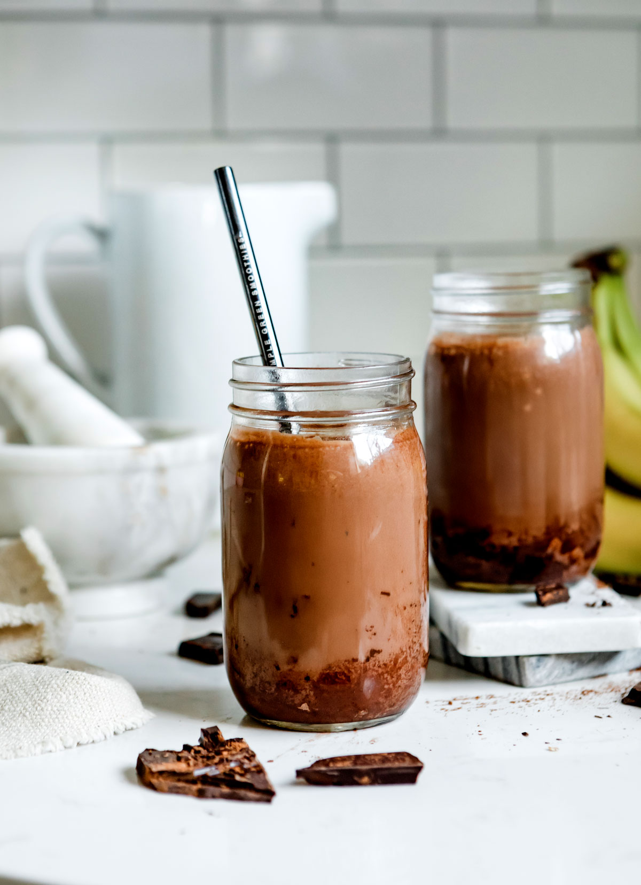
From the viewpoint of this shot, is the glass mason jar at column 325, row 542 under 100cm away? Yes
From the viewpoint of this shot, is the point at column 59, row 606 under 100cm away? Yes
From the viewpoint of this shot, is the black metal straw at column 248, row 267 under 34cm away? No
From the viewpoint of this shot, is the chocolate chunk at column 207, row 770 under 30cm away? No
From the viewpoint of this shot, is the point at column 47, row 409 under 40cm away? No
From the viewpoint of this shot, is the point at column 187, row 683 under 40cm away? No
